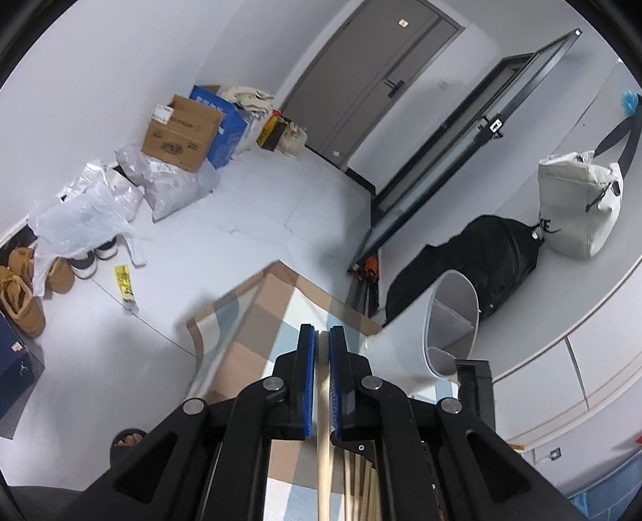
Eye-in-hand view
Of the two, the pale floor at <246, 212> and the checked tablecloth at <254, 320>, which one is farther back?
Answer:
Comparing the pale floor at <246, 212> with the checked tablecloth at <254, 320>, the object at greater depth is the pale floor.
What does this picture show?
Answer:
It shows a black gripper holding a pale wooden stick over a checked cloth in a room with a grey door, boxes, bags and shoes.
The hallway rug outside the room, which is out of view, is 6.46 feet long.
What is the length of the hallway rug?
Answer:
6.46 feet
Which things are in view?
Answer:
A gripper, wooden sticks, a checked cloth, a white divided holder, bags, boxes, shoes, a yellow packet and a grey door.
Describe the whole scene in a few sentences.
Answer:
A wide-angle view shows black gripper jaws holding a pale wooden stick above a checked cloth, with a white divided holder and more sticks nearby. Around it is a room with a pale tiled floor, a grey door, cardboard boxes, plastic bags and shoes. A black bag and a white bag rest on a pale surface to the right.
